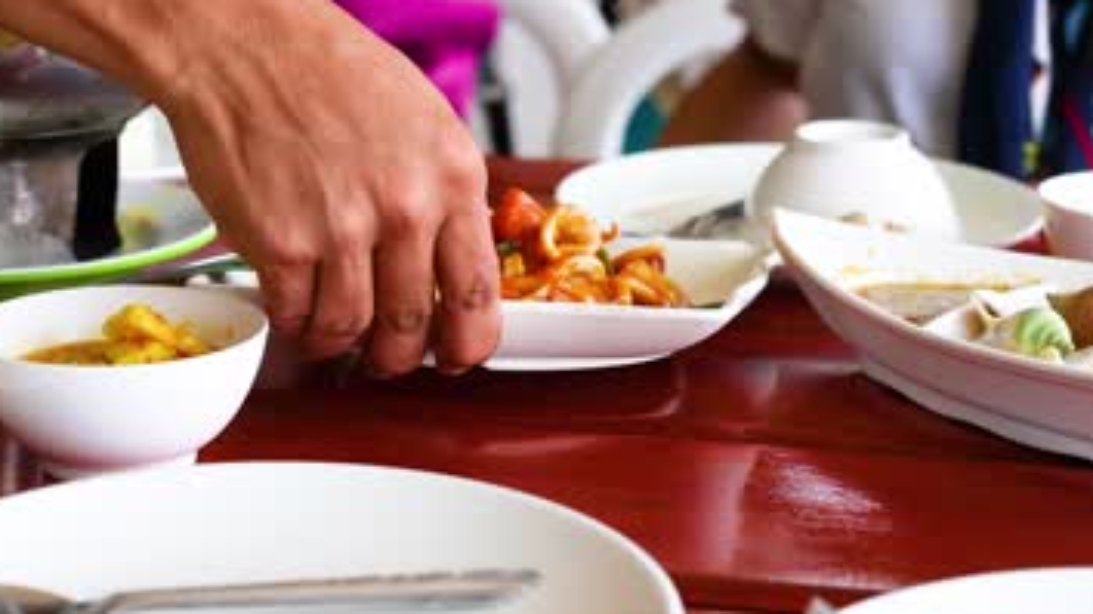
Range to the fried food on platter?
119.1 cm
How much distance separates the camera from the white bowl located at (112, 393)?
103.3 cm
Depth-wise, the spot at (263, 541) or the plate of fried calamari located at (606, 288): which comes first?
The spot at (263, 541)
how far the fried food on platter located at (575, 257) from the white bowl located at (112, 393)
23.1 cm
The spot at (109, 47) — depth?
105.0 cm
